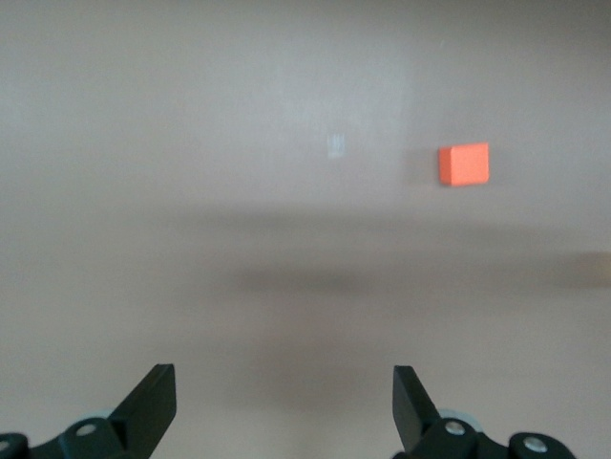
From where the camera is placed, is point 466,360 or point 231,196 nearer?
point 231,196

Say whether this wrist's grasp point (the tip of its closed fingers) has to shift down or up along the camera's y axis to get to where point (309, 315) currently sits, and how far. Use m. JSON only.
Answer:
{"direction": "down", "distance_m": 0.066}

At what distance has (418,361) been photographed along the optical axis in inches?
23.65

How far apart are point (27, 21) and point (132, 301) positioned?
1.363ft

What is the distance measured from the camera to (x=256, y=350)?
599 millimetres

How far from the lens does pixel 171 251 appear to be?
56.5cm

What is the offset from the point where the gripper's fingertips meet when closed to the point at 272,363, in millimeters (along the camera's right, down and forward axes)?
(-48, 150, 439)

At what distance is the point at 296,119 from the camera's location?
20.59 inches

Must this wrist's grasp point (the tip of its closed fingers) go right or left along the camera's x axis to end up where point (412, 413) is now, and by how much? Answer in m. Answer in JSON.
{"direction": "right", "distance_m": 0.045}

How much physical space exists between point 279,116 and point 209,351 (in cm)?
38.4

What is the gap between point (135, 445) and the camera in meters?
0.12

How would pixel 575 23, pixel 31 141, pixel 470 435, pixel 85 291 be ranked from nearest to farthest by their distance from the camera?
1. pixel 470 435
2. pixel 575 23
3. pixel 31 141
4. pixel 85 291

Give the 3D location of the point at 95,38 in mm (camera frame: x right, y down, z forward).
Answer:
(-291, -267, 502)

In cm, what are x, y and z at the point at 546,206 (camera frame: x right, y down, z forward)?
(35.5, -4.1, 54.7)

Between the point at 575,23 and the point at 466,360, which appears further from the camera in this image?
the point at 466,360

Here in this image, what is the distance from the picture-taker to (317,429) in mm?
630

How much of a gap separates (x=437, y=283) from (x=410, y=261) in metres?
0.06

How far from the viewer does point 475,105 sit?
1.699 ft

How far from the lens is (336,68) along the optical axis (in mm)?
509

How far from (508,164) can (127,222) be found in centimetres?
57.0

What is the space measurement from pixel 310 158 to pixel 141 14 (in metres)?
0.30

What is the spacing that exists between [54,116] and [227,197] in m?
0.27

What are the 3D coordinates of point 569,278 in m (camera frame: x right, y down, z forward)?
(0.406, 0.070, 0.571)

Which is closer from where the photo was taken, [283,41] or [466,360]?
[283,41]

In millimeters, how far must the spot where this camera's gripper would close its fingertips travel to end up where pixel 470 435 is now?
84

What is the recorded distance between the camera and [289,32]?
1.640 feet

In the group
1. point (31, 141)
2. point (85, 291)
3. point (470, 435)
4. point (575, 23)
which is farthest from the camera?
point (85, 291)
